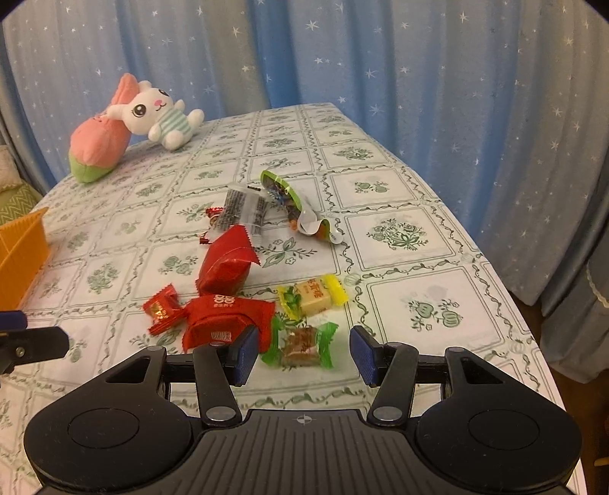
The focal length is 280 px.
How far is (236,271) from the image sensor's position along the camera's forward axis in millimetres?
193

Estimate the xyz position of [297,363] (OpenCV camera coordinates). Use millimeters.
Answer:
(-4, 61, 167)

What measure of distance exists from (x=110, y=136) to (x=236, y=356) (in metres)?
0.572

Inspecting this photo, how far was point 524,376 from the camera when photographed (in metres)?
0.133

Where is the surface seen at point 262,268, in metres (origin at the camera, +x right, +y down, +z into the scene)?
(-0.035, 0.004, 0.236)

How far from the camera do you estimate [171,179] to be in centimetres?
38.6

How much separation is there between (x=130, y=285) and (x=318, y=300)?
7.15 inches

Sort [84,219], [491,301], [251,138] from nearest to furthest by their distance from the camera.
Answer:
[491,301]
[84,219]
[251,138]

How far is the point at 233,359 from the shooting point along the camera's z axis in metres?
0.090

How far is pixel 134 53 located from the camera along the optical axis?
2.068ft

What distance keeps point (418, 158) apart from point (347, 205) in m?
0.599

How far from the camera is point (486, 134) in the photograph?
0.595 m

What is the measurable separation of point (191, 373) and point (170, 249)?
214 mm

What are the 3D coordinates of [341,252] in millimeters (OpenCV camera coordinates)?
(32, -9, 238)

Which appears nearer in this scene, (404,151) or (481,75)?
(481,75)

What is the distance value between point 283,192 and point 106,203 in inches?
12.52

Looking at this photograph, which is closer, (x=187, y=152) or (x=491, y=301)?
(x=491, y=301)

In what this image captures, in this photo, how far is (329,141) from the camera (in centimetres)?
41.2

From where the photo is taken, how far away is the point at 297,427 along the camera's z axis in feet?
0.175

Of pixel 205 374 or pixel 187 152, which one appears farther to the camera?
pixel 187 152

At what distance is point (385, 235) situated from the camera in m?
0.247

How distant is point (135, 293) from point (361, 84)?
727 mm

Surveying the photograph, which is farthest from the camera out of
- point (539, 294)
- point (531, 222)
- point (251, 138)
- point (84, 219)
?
point (539, 294)
